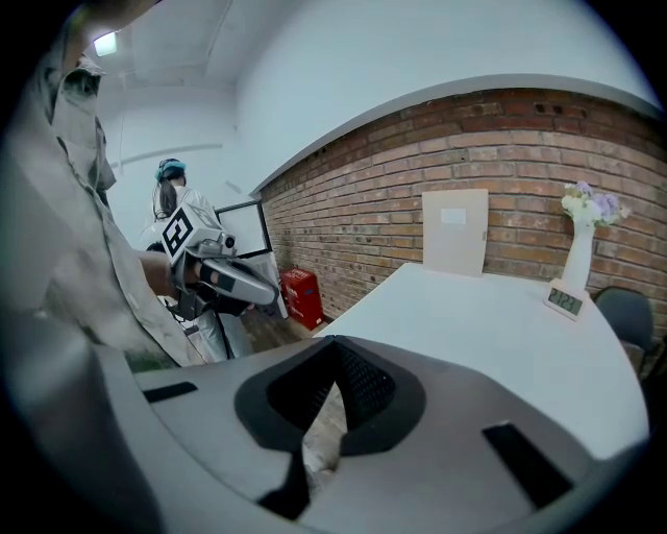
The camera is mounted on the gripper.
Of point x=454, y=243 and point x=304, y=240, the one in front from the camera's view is point x=454, y=243.
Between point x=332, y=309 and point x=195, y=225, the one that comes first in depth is point x=195, y=225.
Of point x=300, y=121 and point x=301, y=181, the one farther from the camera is point x=301, y=181.
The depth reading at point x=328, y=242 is 115.0 cm.
